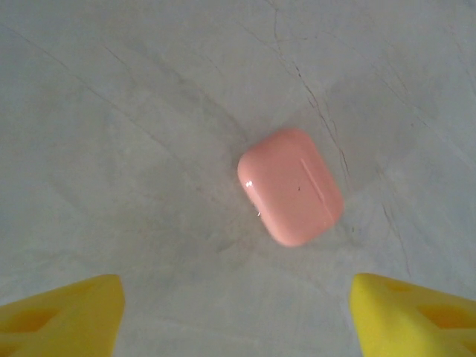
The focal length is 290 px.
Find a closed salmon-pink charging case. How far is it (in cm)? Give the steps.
Pixel: (290, 187)
Edge pixels: (263, 140), (318, 234)
Size in the image = √((318 − 263)² + (234 − 140)²) = 109 px
Actual size ≈ 5.9 cm
Distance = focal length × actual size / size in the image = 290 × 5.9 / 109 = 15.7 cm
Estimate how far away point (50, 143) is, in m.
0.145
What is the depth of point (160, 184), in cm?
15.6
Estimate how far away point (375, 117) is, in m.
0.183
